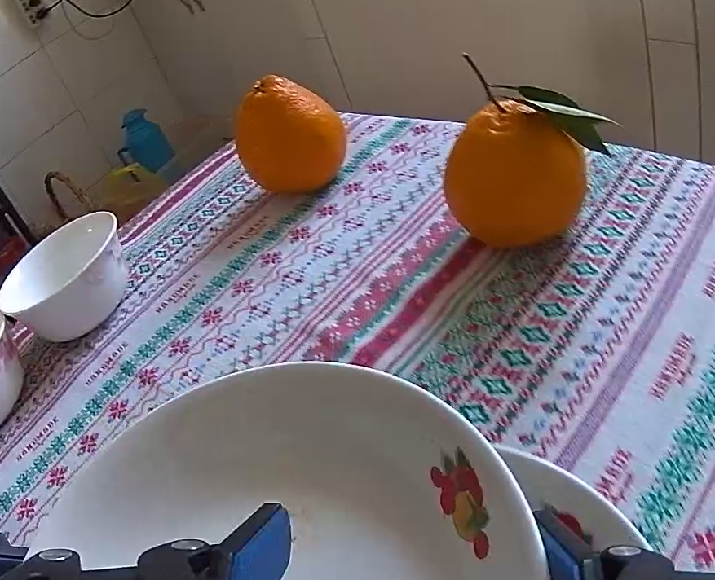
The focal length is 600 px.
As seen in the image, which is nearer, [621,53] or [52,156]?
[621,53]

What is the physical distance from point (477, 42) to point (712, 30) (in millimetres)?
451

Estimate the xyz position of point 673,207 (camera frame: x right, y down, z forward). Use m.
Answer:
(0.184, -0.054, 0.325)

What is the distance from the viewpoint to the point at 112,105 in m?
1.81

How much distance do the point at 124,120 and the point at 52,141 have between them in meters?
0.25

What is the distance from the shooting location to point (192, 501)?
18.1cm

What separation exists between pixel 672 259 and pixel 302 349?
206mm

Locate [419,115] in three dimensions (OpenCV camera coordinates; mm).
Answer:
(132, -393, 1317)

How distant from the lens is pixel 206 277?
1.388ft

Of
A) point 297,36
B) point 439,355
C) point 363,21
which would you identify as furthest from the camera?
point 297,36

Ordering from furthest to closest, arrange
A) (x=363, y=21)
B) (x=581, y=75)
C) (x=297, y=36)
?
1. (x=297, y=36)
2. (x=363, y=21)
3. (x=581, y=75)

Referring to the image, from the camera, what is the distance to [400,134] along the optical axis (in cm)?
49.2

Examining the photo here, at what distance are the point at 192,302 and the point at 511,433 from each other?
24.6cm

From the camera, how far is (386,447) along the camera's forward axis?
0.529 feet

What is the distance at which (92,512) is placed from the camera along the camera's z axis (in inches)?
6.87

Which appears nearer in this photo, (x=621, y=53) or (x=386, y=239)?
(x=386, y=239)

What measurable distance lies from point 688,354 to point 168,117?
1.99 m

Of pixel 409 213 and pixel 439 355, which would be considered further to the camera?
pixel 409 213

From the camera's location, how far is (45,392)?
395 mm

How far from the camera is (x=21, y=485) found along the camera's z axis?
0.33 metres

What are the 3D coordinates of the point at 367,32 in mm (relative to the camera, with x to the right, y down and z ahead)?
(13, -564, 1242)

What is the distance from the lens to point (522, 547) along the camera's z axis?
0.366ft

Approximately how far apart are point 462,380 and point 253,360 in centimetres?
12.4
